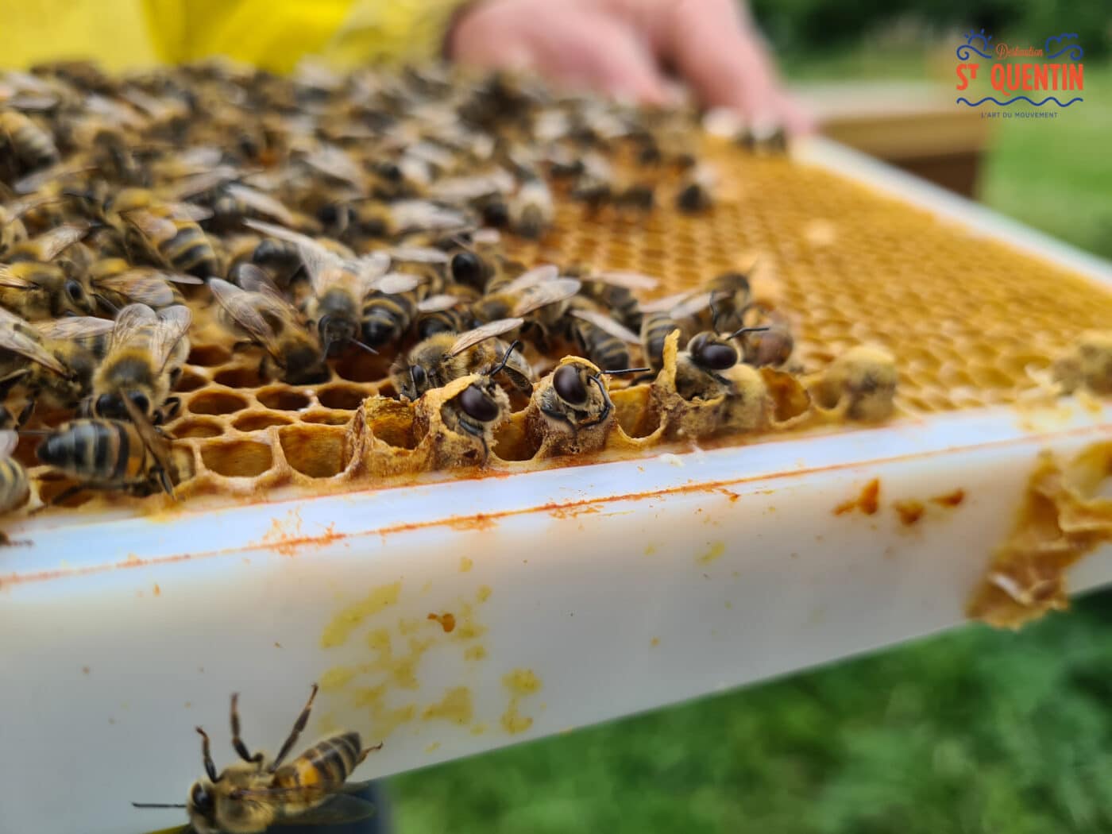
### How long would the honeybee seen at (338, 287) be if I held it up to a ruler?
approximately 1.5 centimeters

